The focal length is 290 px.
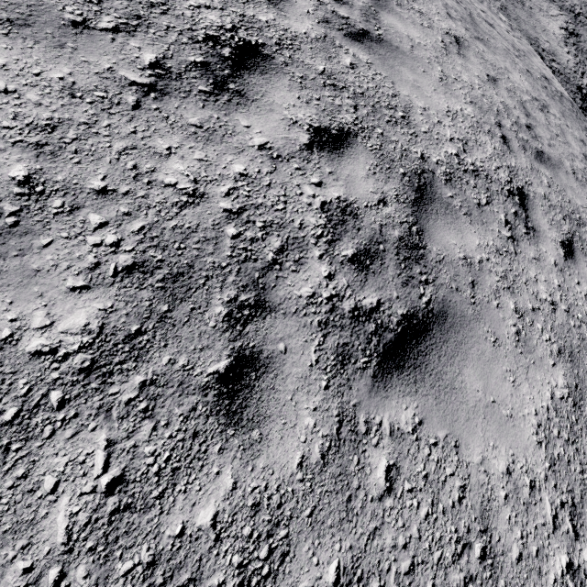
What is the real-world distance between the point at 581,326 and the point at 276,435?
4165 mm

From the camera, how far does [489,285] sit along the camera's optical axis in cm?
304

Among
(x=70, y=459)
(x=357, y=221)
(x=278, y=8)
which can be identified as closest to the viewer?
(x=70, y=459)

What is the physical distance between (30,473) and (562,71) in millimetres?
71387

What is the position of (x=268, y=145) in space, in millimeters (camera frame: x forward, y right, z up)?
(2352, -202, 1187)

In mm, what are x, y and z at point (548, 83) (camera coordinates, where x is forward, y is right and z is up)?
(11133, 9654, 7950)

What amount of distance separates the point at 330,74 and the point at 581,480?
4.52m

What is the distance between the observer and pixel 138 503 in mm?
1264

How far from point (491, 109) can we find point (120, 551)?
7.17 meters

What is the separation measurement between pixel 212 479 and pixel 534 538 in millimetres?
2401

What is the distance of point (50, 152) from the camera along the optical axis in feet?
5.35

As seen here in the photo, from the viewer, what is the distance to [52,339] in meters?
1.34

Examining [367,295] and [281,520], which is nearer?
[281,520]

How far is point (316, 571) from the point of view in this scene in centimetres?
146

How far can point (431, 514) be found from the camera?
6.05ft

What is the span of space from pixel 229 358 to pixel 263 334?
0.82 ft

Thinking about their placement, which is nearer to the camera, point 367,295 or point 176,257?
point 176,257

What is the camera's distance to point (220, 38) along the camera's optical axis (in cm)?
257

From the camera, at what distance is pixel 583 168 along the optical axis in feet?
23.1

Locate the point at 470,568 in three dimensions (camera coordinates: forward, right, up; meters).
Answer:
(1.82, 1.10, -1.71)

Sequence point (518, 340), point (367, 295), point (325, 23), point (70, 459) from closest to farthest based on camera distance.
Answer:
point (70, 459)
point (367, 295)
point (518, 340)
point (325, 23)

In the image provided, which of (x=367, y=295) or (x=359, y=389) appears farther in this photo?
(x=367, y=295)

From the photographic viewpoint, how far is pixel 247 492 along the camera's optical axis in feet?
4.75
